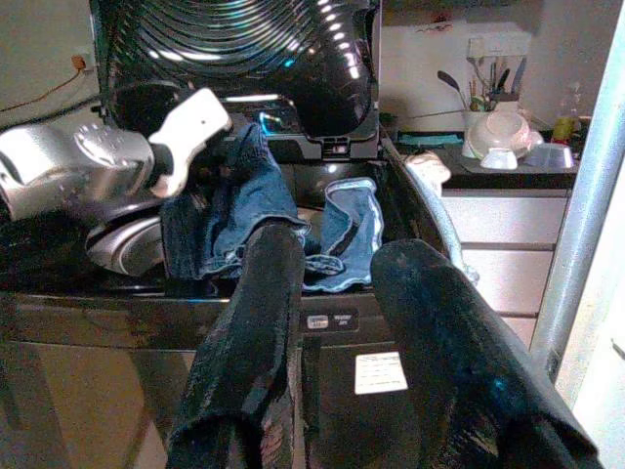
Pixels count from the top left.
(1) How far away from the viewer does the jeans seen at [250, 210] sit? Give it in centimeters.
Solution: 47.4 centimeters
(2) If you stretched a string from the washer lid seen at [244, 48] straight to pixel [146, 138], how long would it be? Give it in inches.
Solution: 8.4 inches
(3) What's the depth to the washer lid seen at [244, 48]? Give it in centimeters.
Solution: 57.8 centimeters
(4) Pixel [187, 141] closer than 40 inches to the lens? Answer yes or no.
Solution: Yes
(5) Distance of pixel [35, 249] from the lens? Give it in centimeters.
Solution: 45.1 centimeters
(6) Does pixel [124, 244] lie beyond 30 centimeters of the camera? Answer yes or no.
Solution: Yes
